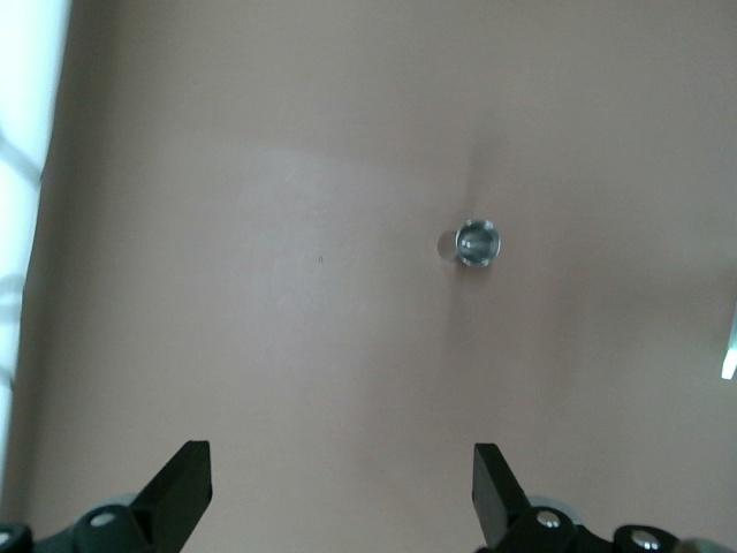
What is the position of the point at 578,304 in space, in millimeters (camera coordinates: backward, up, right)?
(-592, -31, 275)

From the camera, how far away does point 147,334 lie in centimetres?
56.5

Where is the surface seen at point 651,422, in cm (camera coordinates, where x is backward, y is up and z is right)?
(-60.2, -19.2, 38.0)

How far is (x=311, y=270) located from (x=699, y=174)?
53.3 cm

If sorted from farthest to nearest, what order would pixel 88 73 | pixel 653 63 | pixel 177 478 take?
pixel 653 63, pixel 88 73, pixel 177 478

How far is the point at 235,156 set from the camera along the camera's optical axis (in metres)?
0.563

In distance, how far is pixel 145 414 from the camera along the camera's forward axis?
0.569 m

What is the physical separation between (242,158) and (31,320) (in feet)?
1.088

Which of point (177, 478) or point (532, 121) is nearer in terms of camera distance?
point (177, 478)

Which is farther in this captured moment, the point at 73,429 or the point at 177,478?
the point at 73,429

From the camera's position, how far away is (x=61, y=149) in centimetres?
55.1

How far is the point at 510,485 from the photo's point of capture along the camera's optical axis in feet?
0.392

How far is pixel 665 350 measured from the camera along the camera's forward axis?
60.0 cm

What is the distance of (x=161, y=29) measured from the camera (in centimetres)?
55.3

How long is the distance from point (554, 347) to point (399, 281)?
226 mm

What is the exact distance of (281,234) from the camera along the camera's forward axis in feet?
1.867

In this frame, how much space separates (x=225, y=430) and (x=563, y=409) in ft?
1.470
